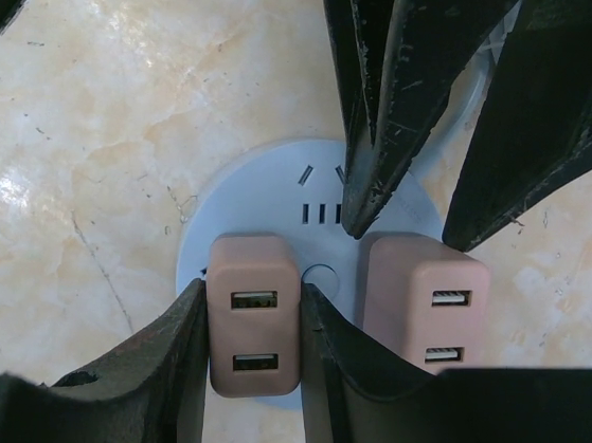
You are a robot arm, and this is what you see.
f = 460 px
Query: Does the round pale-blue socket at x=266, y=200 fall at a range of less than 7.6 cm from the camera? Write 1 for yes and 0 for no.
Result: 0
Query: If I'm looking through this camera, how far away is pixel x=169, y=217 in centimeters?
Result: Around 18.7 cm.
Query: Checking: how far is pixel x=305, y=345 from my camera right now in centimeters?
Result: Around 12.3 cm.
